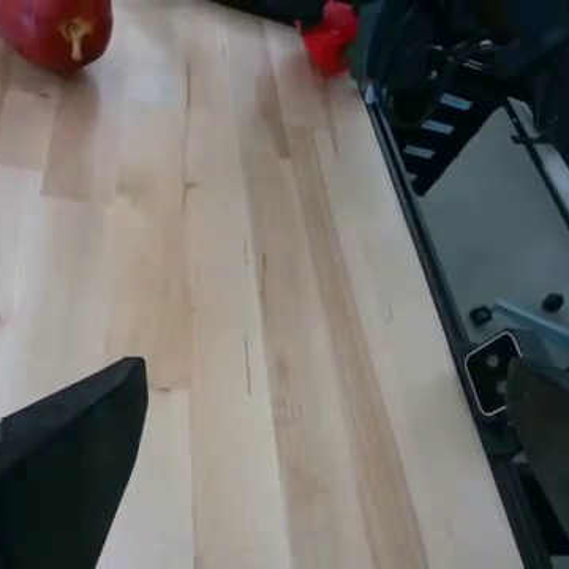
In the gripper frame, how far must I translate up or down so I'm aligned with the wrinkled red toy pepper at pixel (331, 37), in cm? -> up 11.4
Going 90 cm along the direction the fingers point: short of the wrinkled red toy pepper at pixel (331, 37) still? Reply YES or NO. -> NO
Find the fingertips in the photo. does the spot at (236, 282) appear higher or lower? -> higher
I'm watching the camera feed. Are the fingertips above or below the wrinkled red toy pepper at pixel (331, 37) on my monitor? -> below
